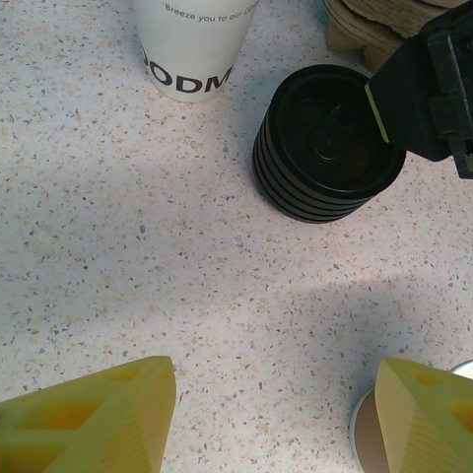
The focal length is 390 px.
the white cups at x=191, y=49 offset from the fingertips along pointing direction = 0.189 m.
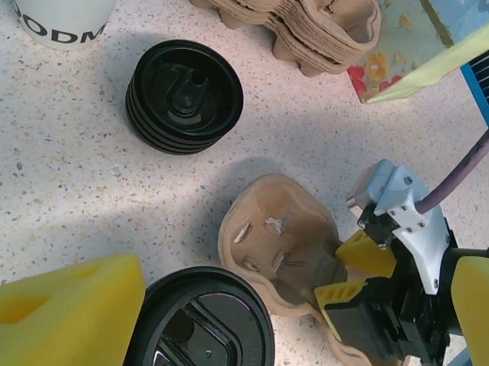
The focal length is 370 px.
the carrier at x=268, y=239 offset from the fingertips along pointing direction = 0.196 m.
